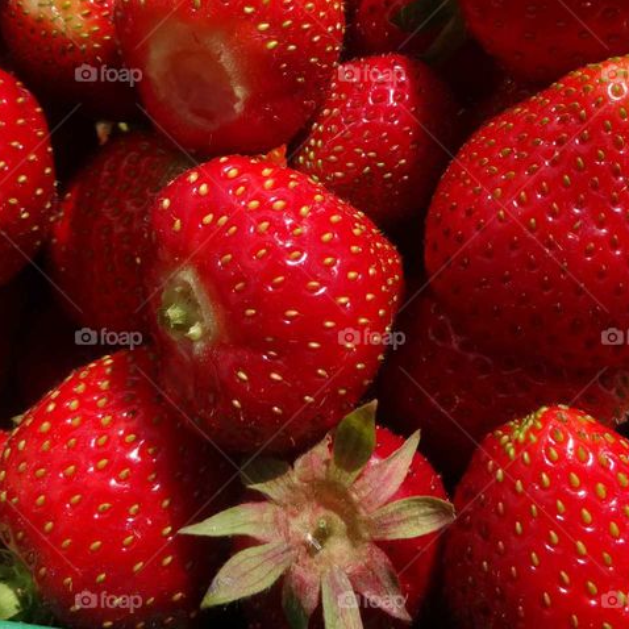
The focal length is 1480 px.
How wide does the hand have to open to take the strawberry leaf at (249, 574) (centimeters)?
0.5 centimeters
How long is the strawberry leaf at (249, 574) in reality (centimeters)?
1.2 centimeters
